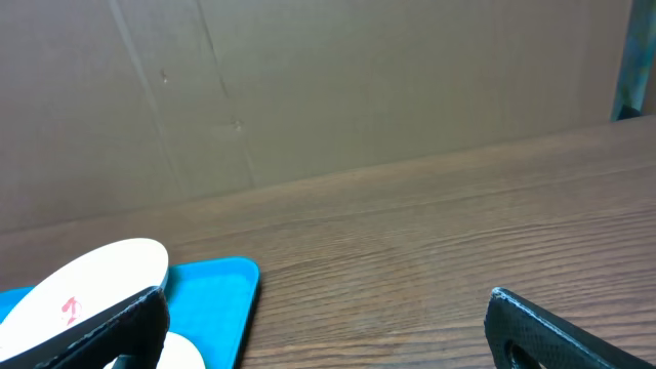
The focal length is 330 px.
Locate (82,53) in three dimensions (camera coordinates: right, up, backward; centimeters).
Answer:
(-41.9, 22.4, -56.8)

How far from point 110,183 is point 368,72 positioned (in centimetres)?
55.2

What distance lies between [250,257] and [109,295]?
176mm

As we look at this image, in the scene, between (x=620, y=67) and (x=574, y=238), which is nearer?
(x=574, y=238)

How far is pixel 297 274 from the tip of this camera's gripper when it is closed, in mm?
312

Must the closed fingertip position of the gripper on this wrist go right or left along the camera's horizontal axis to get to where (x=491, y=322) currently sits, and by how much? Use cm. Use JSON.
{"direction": "right", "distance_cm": 4.7}

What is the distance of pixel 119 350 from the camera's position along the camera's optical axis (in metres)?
0.07

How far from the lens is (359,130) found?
0.61 m

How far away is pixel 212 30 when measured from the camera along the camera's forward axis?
0.55 m

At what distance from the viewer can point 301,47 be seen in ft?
1.84

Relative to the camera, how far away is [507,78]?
0.57 m

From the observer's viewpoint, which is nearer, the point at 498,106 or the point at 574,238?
the point at 574,238

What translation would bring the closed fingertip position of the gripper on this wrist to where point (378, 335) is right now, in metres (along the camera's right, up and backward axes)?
(0.049, -0.102, -0.204)

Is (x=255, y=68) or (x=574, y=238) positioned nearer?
(x=574, y=238)

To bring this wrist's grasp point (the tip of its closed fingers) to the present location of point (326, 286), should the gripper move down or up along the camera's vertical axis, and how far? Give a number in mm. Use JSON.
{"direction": "down", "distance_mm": 80}

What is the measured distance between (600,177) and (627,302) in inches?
9.15

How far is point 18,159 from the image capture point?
2.126 feet

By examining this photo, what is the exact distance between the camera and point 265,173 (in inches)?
25.71

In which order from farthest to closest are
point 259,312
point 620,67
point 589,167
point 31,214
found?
point 31,214, point 620,67, point 589,167, point 259,312

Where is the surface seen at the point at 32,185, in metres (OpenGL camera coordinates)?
(-0.596, -0.004, -0.670)

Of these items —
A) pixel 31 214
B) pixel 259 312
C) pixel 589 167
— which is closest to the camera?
pixel 259 312

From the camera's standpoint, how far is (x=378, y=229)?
1.461 feet

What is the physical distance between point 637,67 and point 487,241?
0.47 meters

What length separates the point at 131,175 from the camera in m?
0.66

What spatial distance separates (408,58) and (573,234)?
0.36 metres

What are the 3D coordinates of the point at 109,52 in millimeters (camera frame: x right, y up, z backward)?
(-372, 225, -567)

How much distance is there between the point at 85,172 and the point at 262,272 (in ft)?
1.60
